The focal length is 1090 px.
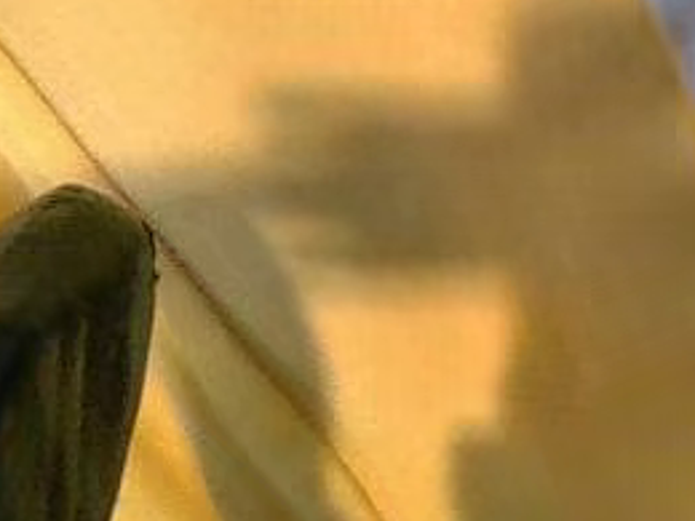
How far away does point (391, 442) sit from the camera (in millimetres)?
130

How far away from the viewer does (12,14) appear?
0.337 feet

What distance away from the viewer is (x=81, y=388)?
0.083 metres

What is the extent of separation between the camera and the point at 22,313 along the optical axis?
7.6cm

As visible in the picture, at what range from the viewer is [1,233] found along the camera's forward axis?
0.305 feet

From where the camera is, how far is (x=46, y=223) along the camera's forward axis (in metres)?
0.094

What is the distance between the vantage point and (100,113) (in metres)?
0.109

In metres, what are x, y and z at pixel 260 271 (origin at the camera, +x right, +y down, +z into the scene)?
(-0.009, 0.001, 0.117)

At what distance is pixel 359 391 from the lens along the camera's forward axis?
0.418ft

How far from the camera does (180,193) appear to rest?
4.45 inches
